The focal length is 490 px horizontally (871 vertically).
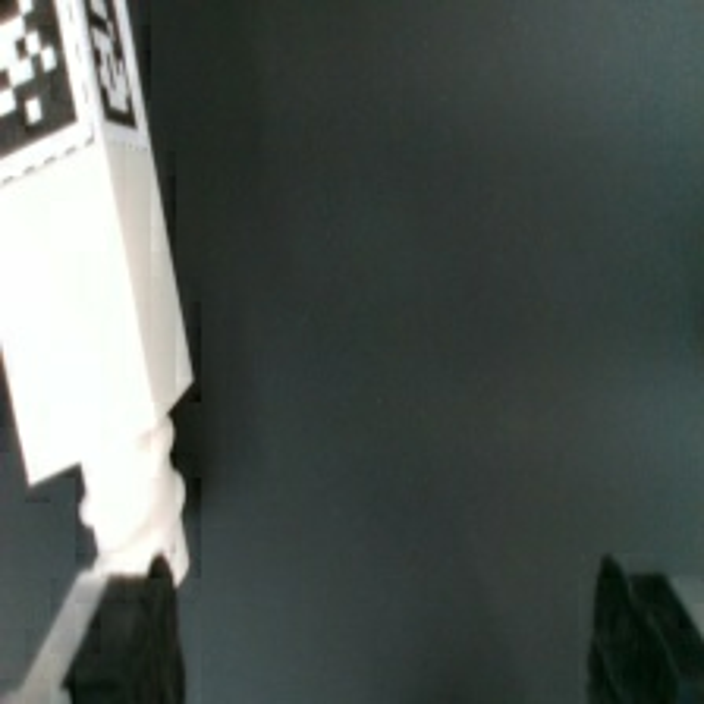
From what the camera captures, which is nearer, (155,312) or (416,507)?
(155,312)

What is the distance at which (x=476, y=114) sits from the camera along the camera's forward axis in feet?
0.456

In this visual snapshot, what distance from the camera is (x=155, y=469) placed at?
124 mm

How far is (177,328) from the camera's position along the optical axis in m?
0.131

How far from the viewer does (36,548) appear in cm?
14.6

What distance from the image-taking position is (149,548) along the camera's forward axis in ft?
0.415

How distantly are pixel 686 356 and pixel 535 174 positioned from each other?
5.5 cm

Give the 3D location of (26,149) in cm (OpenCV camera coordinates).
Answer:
(-7.2, -2.4, 10.8)

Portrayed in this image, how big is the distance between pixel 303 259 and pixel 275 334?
1.5cm

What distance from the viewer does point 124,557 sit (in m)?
0.125

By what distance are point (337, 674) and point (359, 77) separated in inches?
3.91

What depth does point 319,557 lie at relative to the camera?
0.486 ft

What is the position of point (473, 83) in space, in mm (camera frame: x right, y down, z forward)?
(32, -41, 138)

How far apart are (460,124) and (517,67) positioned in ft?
0.058

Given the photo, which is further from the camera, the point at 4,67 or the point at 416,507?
the point at 416,507

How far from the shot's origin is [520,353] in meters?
0.145

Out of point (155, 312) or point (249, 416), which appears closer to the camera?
point (155, 312)
